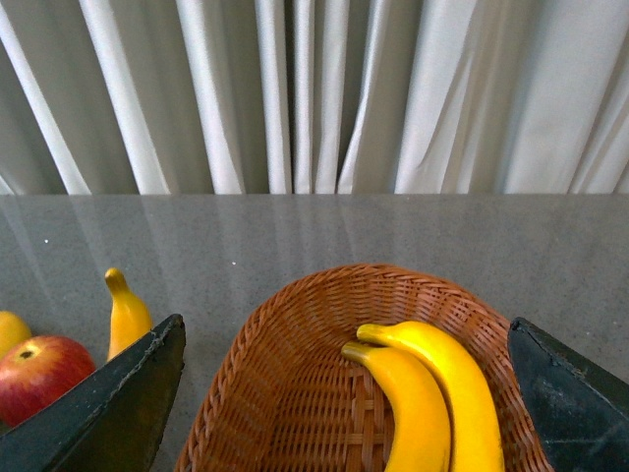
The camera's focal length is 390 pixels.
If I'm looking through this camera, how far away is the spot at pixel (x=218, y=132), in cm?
Maybe 62.5 centimeters.
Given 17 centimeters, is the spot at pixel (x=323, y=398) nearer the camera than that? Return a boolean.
false
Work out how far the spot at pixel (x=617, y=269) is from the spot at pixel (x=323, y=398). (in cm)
Roughly 42.4 centimeters in a straight line.
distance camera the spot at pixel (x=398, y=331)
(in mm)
352 millimeters from the camera.
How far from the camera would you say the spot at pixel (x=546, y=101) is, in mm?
About 571 millimeters from the camera.
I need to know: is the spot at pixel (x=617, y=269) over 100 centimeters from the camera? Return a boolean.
false
